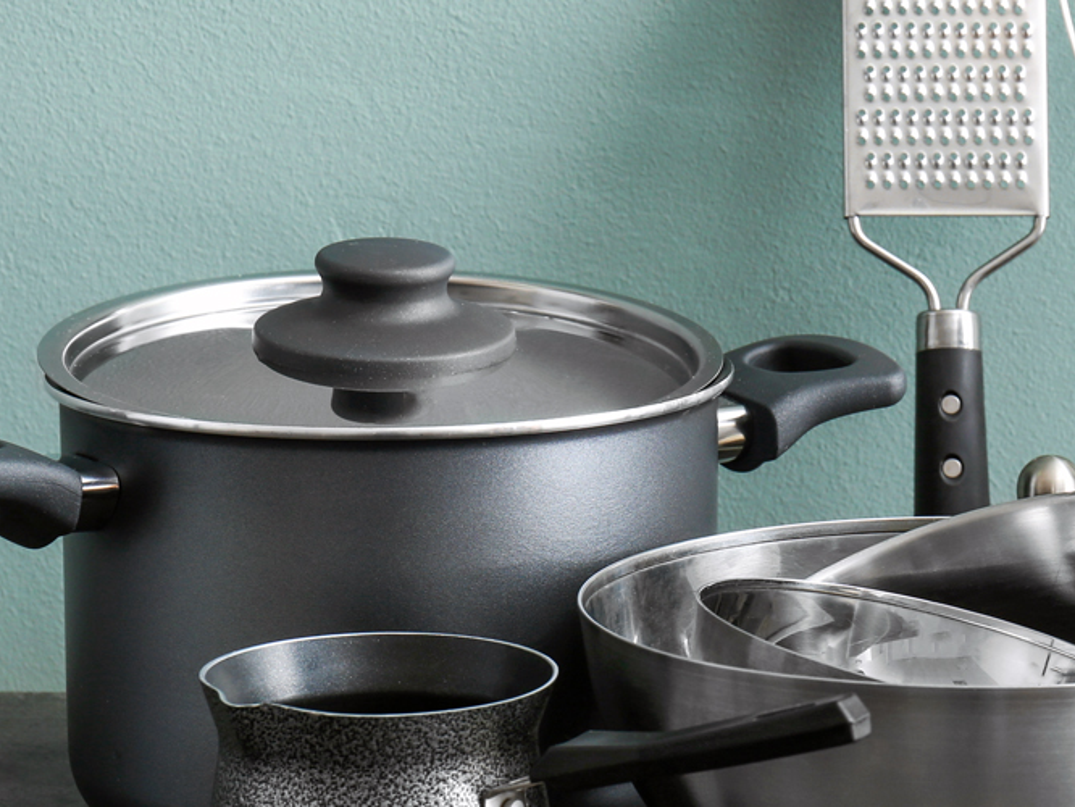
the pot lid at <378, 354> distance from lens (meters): 0.717
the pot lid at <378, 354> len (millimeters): 224
